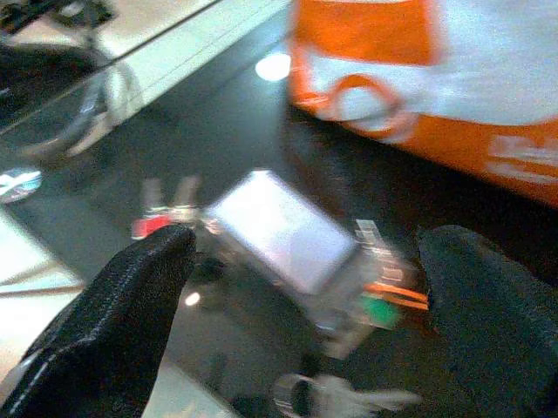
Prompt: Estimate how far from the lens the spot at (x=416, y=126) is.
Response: 22.2 centimetres

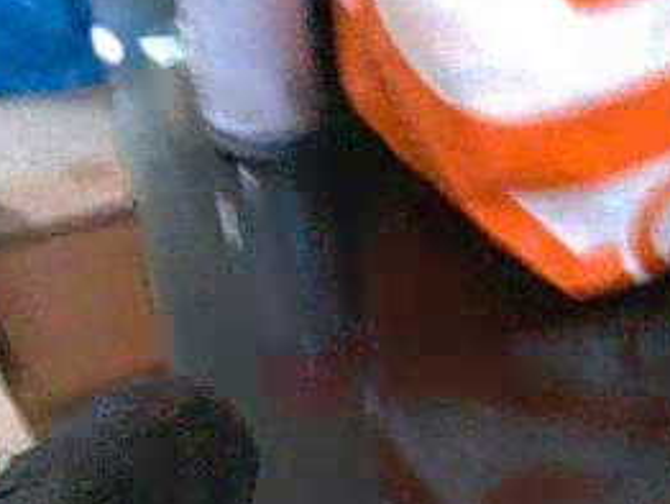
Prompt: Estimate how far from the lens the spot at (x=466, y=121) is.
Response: 37.1 centimetres

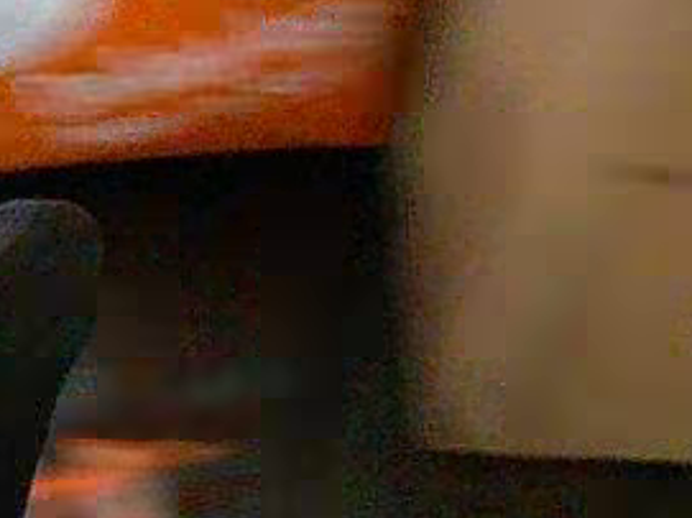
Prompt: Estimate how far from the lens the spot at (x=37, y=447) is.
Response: 9.0 centimetres

